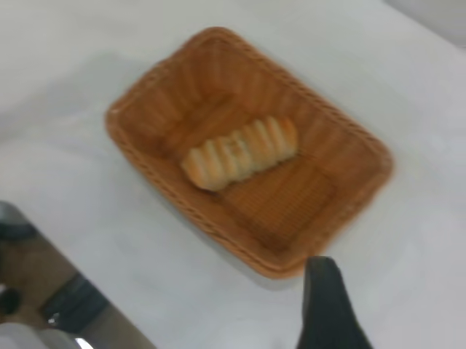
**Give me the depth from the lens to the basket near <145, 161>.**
49.9 cm from the camera.

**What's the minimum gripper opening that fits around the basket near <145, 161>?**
My estimate is 28.3 cm.

